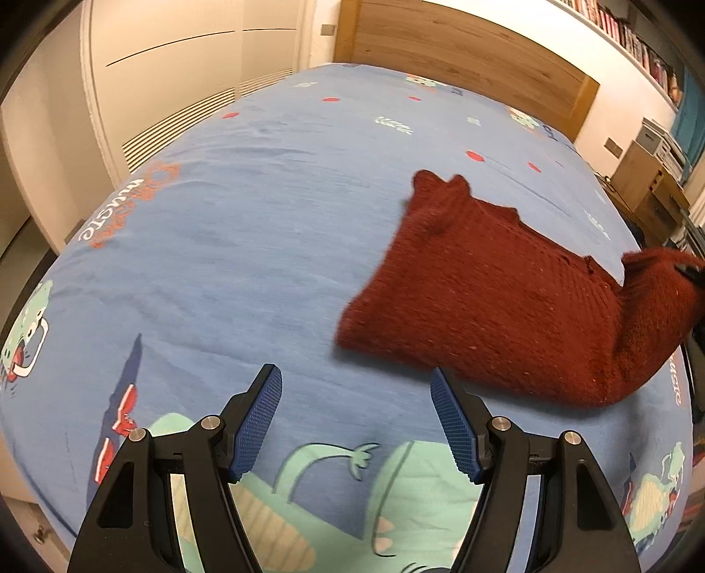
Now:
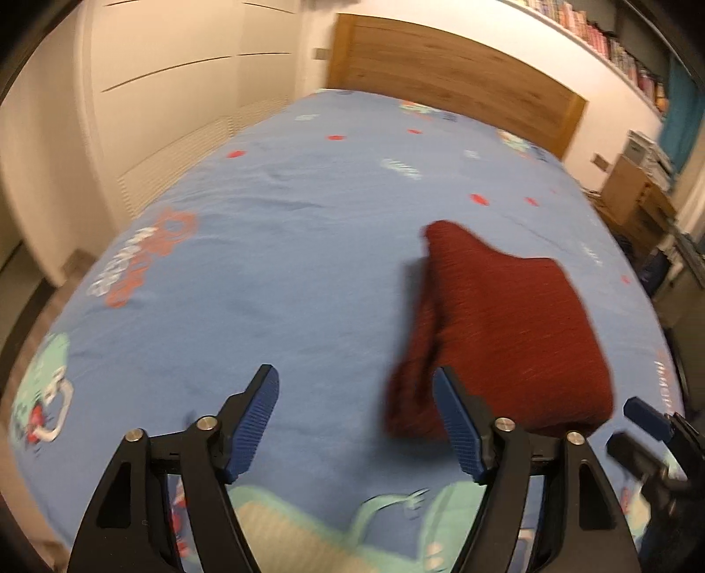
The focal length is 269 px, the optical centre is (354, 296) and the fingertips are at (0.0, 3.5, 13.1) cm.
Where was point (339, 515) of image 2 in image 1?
[268, 463]
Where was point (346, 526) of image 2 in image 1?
[275, 478]
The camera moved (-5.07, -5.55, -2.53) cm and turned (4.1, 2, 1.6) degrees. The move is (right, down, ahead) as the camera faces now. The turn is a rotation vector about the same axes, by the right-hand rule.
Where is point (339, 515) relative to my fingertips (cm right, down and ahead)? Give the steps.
In image 1: (268, 463)
Lens distortion: too large to triangulate
Depth by eye ≈ 17.0 cm
Right of the camera ≈ -1.3 cm
Down from the camera ≈ 18.3 cm
From the fingertips = (right, down, depth) - fingertips = (-1.3, 18.3, 17.0) - (0.0, 3.5, 13.1) = (-1.3, 14.8, 3.9) cm
Would closing now pinch that exact spot? no
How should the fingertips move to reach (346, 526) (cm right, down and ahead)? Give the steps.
In image 1: (275, 478)
Lens distortion: too large to triangulate
Depth by eye ≈ 16.3 cm
Right of the camera ≈ -0.7 cm
Down from the camera ≈ 19.1 cm
From the fingertips = (right, down, depth) - fingertips = (-0.7, 19.1, 16.3) - (0.0, 3.5, 13.1) = (-0.7, 15.6, 3.2) cm
Would closing now pinch that exact spot? no
